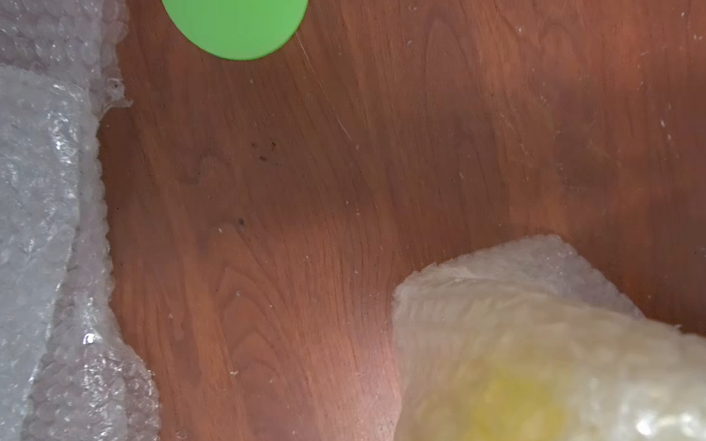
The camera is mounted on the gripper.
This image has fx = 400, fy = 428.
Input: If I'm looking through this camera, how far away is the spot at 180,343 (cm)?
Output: About 23.6 centimetres
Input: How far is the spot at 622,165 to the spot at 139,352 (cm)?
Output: About 28.3 centimetres
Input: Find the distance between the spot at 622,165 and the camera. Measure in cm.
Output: About 20.6 centimetres
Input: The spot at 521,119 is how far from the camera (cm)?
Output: About 21.2 centimetres
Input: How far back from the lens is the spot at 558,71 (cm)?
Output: About 21.0 centimetres
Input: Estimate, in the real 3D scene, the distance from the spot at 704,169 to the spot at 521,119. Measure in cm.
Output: About 11.1 centimetres
